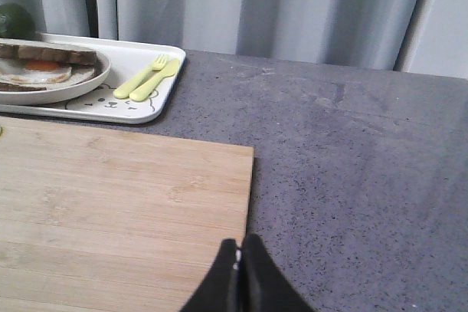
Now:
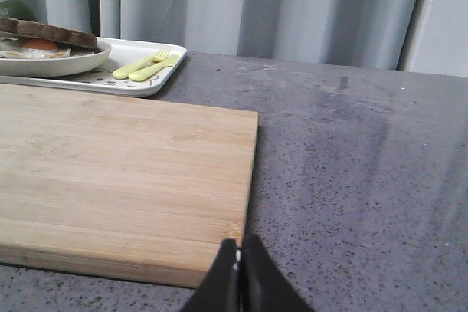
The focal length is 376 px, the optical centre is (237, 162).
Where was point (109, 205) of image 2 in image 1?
[119, 280]
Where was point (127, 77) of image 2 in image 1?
[128, 96]
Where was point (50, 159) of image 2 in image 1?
[63, 224]
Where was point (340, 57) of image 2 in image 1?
[339, 53]
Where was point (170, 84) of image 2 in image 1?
[170, 102]
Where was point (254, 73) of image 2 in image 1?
[252, 80]
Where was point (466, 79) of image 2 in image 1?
[463, 81]
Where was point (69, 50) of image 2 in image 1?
[70, 68]
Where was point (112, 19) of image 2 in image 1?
[110, 17]
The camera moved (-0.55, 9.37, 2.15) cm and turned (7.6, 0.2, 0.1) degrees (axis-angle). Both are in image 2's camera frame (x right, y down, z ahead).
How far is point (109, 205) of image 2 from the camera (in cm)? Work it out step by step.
Match in image 1: (119, 280)
Lens distortion: small
Without the rotation = (119, 280) rotated by (-7.6, -0.2, -0.1) degrees = (112, 338)
Disparity in y = 338 - 205 = 133 px
Pixels from centre = 338 - 162 = 176 px
Depth = (focal length * move down - pixels from centre * move ahead) / disparity = (376 * 9.37 - 176 * 2.15) / 133 = (3523.12 - 378.4) / 133 = 3144.72 / 133 = 23.6 cm
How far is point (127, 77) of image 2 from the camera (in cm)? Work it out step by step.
Match in image 1: (128, 96)
Lens distortion: small
Without the rotation = (128, 96) rotated by (-7.6, -0.2, -0.1) degrees = (128, 147)
Disparity in y = 147 - 77 = 70 px
Pixels from centre = 147 - 162 = -15 px
Depth = (focal length * move down - pixels from centre * move ahead) / disparity = (376 * 9.37 - (-15) * 2.15) / 70 = (3523.12 - (-32.25)) / 70 = 3555.37 / 70 = 50.8 cm
